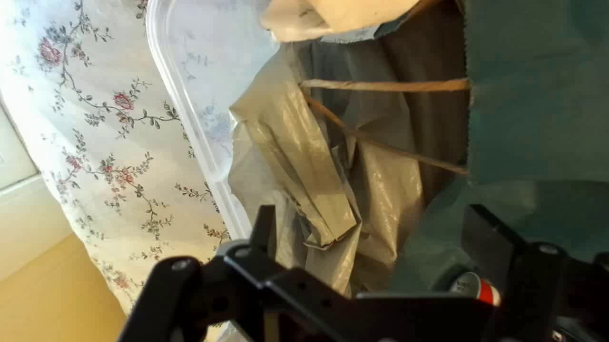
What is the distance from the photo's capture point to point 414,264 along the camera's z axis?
0.244 metres

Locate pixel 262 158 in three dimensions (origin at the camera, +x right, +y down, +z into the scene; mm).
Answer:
(-29, -10, 224)

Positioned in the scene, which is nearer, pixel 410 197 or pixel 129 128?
pixel 410 197

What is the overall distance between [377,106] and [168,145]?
0.356 m

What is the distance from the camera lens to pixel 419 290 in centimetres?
24.4

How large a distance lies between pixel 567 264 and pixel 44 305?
2.765 feet

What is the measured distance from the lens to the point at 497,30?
145 mm

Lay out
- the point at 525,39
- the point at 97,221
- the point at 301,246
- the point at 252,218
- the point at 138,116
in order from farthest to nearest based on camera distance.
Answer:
1. the point at 97,221
2. the point at 138,116
3. the point at 301,246
4. the point at 252,218
5. the point at 525,39

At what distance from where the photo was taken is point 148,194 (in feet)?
1.760

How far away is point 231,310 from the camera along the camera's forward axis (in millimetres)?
115

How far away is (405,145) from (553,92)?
0.348 feet

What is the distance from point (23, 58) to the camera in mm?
497

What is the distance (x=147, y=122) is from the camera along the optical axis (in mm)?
490

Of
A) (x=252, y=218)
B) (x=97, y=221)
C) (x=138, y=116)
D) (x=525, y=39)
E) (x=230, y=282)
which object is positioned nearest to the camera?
(x=230, y=282)

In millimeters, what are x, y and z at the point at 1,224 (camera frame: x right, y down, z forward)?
(-553, 93, 631)

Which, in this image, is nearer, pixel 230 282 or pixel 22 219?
pixel 230 282

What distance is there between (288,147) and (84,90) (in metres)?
0.420

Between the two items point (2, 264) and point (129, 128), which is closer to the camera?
point (129, 128)

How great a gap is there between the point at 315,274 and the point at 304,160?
0.283 feet

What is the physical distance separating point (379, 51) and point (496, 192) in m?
0.119

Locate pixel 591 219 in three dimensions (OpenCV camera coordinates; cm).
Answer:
(16.1, 2.6, 19.8)

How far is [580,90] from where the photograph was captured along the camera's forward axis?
140 millimetres

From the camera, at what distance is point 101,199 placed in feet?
1.855
